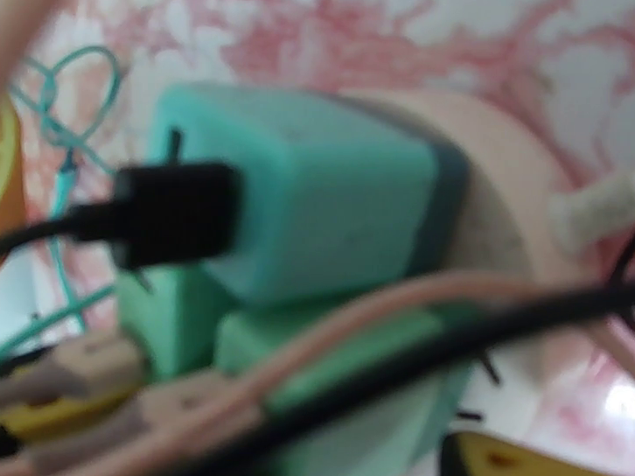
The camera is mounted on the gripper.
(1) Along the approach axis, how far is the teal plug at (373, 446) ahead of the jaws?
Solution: 8 millimetres
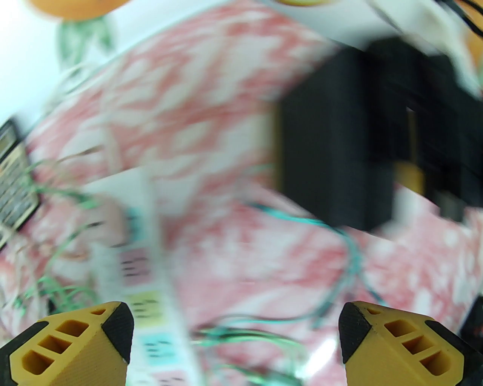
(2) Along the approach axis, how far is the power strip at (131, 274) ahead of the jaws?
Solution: 104 millimetres
